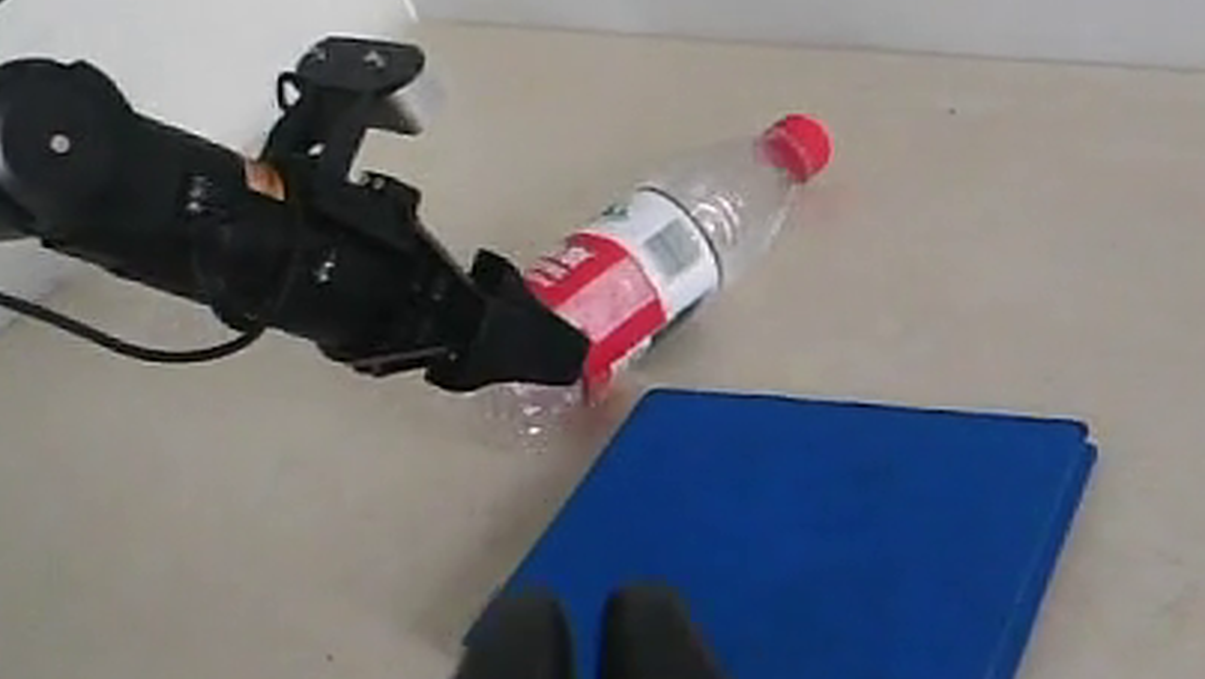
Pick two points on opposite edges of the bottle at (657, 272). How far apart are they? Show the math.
Actual span ≈ 6.3 cm
Edges: (605, 211), (692, 314)
Apparent span = √((692 - 605)² + (314 - 211)²) = 135 px
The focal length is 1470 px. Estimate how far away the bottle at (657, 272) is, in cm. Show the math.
Distance from the camera = focal length · actual span / apparent span = 1470 · 6.3 / 135 = 68.6 cm
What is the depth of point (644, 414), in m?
0.627
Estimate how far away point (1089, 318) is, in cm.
59.6
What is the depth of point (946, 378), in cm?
59.8
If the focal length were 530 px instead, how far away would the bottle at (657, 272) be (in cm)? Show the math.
Distance from the camera = focal length · actual span / apparent span = 530 · 6.3 / 135 = 24.7 cm
